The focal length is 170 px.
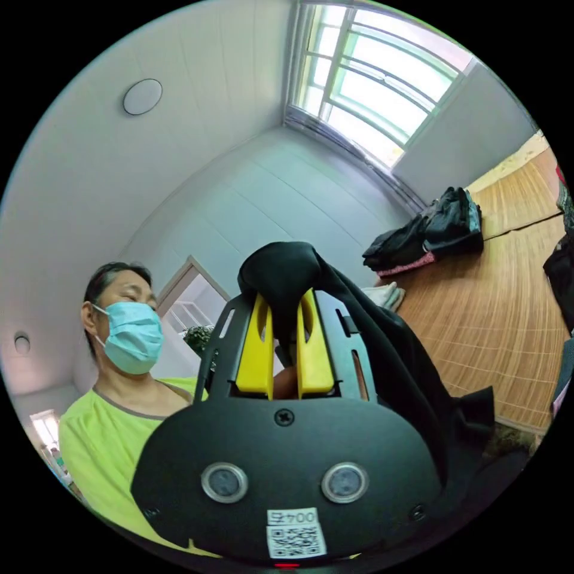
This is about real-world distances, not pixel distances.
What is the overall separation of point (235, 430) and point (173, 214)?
306.7 centimetres

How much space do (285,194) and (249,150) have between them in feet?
4.144

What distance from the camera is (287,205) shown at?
213.8cm

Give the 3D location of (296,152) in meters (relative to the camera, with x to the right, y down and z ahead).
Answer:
(0.119, -2.394, 2.267)

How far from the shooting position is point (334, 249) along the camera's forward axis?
6.836 ft

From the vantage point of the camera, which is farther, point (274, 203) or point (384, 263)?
point (274, 203)

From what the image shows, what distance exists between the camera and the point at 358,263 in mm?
2076

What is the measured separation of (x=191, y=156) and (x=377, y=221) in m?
3.112

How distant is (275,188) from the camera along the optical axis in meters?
2.169

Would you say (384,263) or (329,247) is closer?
(384,263)

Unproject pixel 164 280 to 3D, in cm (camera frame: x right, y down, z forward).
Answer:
(-180.8, -19.7, 205.3)

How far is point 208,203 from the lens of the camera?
2144 millimetres

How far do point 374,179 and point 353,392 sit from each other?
315.3 cm

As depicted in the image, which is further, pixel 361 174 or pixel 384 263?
pixel 361 174

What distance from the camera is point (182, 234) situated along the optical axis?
2100mm

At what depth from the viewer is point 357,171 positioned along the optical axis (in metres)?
2.229

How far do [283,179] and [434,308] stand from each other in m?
2.499

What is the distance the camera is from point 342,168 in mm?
2229

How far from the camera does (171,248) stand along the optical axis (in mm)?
2085

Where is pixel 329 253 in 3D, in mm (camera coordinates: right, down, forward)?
(516, -516, 2077)

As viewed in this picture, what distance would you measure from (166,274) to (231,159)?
2150 mm
